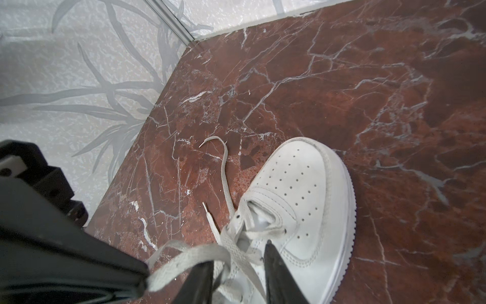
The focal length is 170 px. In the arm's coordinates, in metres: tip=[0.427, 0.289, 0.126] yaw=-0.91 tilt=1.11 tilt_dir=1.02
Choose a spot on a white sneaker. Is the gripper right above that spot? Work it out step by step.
White sneaker: at (297, 207)
Spot straight below the gripper: (300, 253)
Gap right in the image ≈ 0.023 m
Gap up in the image ≈ 0.029 m
Image right, in the arm's axes = (cos(yaw), sin(yaw)) = (cos(-0.91), sin(-0.91)) = (0.614, -0.790)
Image up, in the arm's axes = (-sin(yaw), cos(yaw)) = (0.790, 0.614)
Move = gap right × image right + gap up × image up = 0.023 × (0.614, -0.790) + 0.029 × (0.790, 0.614) = (0.037, 0.000) m
New position = tip + move = (0.427, 0.289) + (0.037, 0.000) = (0.464, 0.289) m
Length of the move = √(0.037² + 0.000²) = 0.037 m
Lined up (within 0.02 m)? 0.037 ≥ 0.02, so no
